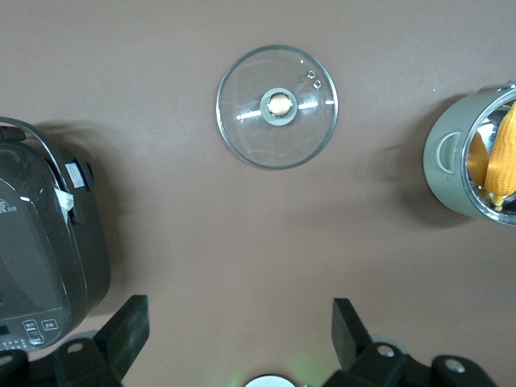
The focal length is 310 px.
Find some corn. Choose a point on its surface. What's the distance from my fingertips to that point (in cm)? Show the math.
Where the fingertips would meet: at (240, 315), depth ≈ 16.4 cm
Corn: at (501, 176), depth ≈ 51.5 cm
Forward = object depth − fingertip depth = 51.5 − 16.4 = 35.1 cm
Right of the fingertips ≈ 41.1 cm
Down from the fingertips ≈ -9.6 cm
Straight-line distance = √(forward² + right² + down²) = √(35.1² + 41.1² + (-9.6)²) = 54.9 cm
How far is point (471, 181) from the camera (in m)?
0.552
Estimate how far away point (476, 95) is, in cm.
56.8
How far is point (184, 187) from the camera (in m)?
0.644
